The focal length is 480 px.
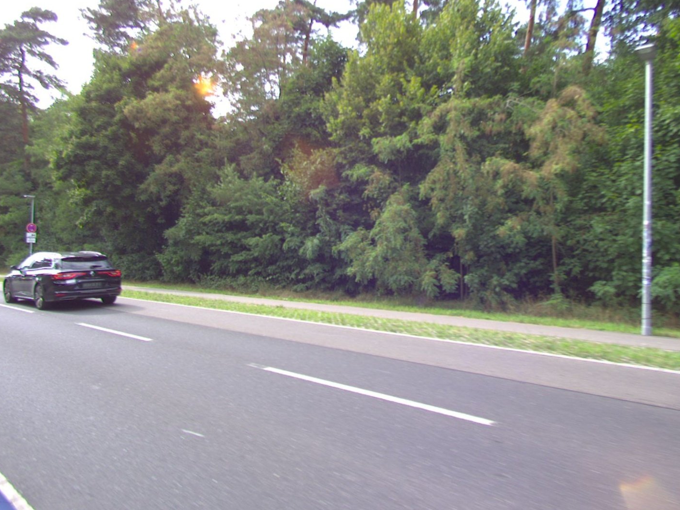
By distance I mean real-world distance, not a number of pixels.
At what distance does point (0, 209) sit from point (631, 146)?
48252 mm

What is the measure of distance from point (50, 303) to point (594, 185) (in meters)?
15.0

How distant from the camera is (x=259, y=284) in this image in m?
20.6

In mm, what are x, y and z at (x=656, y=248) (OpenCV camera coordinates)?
(7287, -148, 10810)

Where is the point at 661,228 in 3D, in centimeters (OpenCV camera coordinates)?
(742, -59, 1082)

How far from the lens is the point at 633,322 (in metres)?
11.1

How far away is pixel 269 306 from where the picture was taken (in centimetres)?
1418

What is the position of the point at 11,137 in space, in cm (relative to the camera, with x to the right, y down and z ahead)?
(-2674, -937, 4002)

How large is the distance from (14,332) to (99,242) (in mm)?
28486

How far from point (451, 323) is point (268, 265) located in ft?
39.6

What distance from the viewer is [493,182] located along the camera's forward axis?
13.9 m

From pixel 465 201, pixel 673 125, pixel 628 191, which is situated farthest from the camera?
pixel 465 201

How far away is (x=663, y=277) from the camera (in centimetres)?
1064

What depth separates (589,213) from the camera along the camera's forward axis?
13.7 metres

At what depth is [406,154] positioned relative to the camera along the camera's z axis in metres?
18.4

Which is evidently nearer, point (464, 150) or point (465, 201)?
point (464, 150)

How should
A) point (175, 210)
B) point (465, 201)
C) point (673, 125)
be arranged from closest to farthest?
point (673, 125) < point (465, 201) < point (175, 210)

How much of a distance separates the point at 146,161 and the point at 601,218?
84.3 ft

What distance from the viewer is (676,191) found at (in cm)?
1188

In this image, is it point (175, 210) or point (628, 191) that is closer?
point (628, 191)

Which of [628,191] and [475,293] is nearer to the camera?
[628,191]

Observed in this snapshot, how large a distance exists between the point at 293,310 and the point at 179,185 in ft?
65.0

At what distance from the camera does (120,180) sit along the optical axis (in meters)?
25.5
